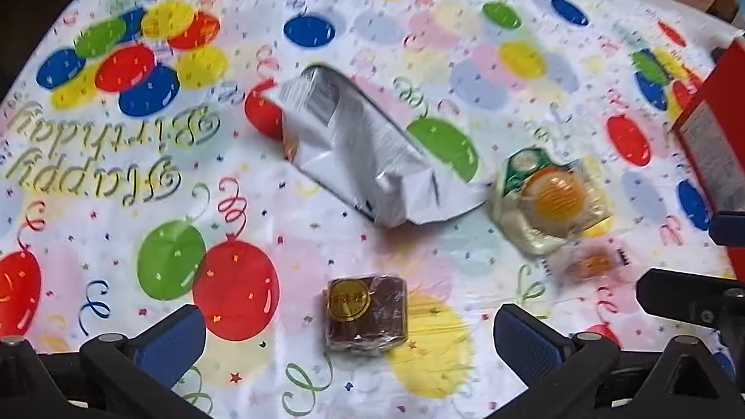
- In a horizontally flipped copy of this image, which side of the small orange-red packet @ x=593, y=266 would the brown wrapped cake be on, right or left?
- right
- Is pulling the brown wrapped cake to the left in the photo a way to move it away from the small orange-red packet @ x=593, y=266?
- yes
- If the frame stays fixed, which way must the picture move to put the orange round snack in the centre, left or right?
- left
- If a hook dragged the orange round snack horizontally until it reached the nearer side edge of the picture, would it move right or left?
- right
